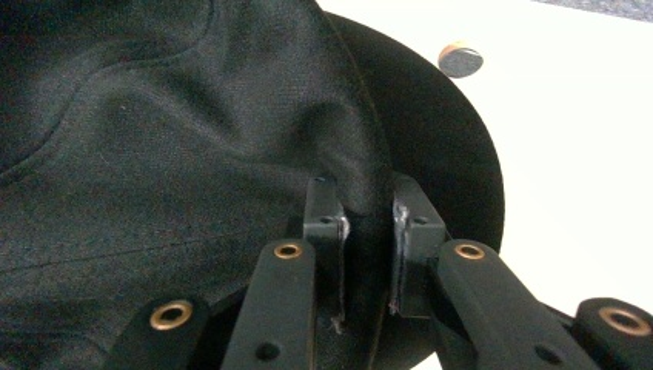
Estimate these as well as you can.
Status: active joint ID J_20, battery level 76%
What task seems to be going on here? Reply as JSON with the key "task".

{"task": "gripping or handling a dark fabric item on a white surface"}

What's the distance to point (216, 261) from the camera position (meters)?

Approx. 0.136 m.

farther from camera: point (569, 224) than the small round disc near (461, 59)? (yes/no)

No.

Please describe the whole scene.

A dark two-fingered gripper reaches in from the bottom of the view, with its fingers on either side of the edge of a black fabric item with visible seams. A rounded black part sticks out to the right over a white surface. A small round grey spot with an orange-tinted rim is near the top right.

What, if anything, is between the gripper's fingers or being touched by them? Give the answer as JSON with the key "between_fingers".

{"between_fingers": "the edge of a black fabric item"}

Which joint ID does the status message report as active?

The active joint ID is J_20.

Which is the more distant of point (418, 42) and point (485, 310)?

Point (418, 42).

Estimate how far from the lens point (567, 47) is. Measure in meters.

Approx. 0.336 m.

